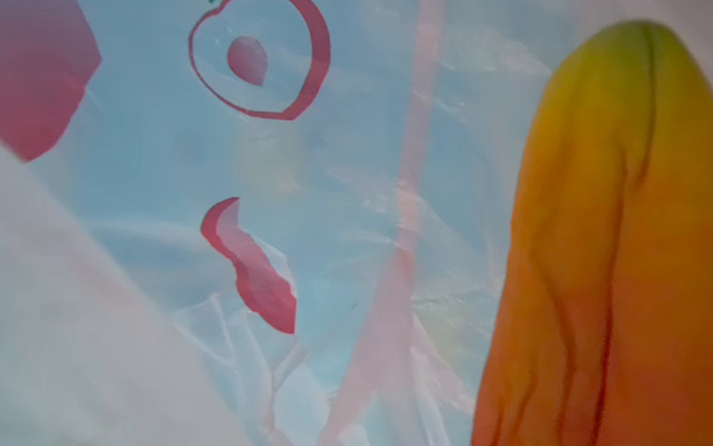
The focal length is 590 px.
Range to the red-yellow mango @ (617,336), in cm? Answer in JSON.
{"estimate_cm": 6.9}
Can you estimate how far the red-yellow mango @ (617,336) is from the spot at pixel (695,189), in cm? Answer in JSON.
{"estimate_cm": 2.1}
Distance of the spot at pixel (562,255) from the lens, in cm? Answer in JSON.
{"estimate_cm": 7.5}
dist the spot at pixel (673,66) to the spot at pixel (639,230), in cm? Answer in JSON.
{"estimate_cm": 2.3}
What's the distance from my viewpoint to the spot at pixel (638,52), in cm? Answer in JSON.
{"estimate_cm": 7.5}
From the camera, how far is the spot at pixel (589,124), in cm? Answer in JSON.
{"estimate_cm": 7.6}
